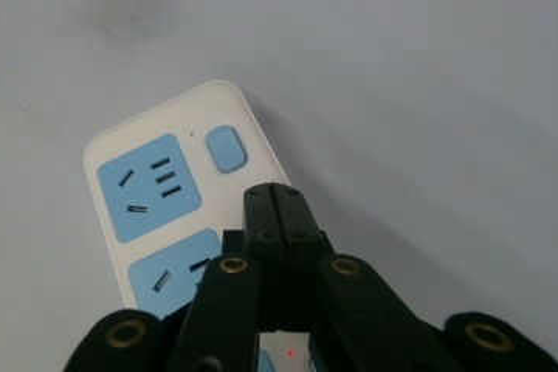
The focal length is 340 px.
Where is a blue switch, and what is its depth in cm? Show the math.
Position in the image: (227, 148)
Edges: (211, 155), (240, 142)
Apparent size = √((240 - 211)² + (155 - 142)²) = 32 px
Physical size ≈ 1.2 cm
Depth = focal length · physical size / apparent size = 340 · 1.2 / 32 = 12.8 cm
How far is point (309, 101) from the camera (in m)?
0.16
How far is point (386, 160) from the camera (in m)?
0.14
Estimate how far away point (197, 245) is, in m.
0.12
